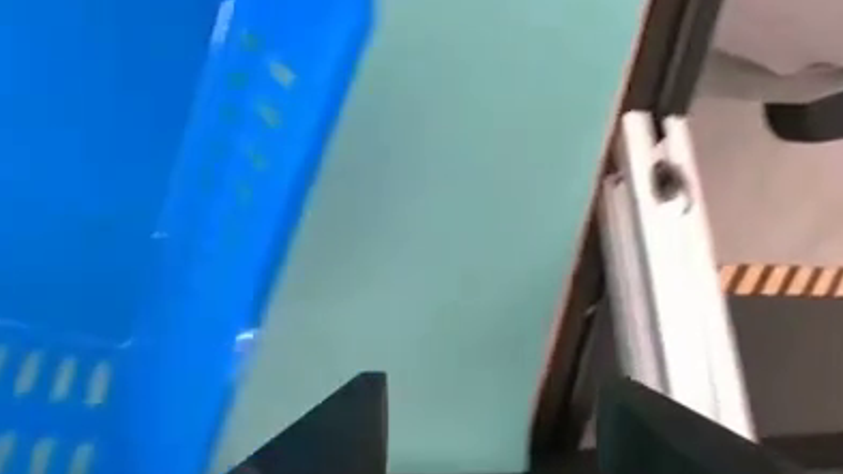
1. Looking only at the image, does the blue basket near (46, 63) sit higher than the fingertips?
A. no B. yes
B
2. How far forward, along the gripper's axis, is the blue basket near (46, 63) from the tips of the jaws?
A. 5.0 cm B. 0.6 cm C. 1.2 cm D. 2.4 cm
A
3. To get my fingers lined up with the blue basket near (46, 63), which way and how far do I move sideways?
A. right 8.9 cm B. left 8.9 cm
B
